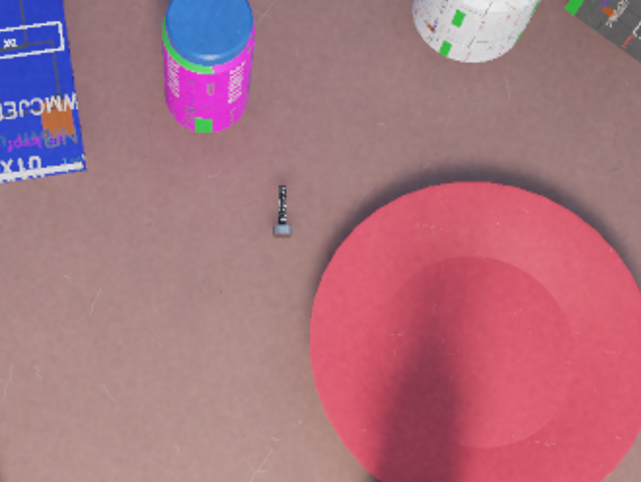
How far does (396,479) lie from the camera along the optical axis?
0.92m

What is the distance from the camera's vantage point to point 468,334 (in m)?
0.97

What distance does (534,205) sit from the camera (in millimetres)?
987

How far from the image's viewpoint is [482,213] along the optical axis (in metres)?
0.99

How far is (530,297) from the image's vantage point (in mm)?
983

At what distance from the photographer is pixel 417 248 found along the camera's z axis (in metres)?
0.98
